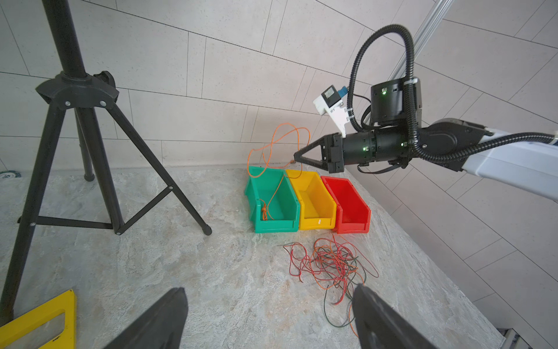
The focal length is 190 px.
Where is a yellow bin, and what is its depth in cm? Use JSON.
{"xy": [318, 206], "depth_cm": 61.9}
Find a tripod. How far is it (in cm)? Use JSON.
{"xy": [80, 91], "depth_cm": 21.7}
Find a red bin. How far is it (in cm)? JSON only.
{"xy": [353, 210], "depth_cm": 63.8}
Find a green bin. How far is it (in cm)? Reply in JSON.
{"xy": [283, 210], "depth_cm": 57.4}
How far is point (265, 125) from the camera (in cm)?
65.8
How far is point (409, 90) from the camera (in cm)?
30.8
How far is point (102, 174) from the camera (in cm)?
29.8
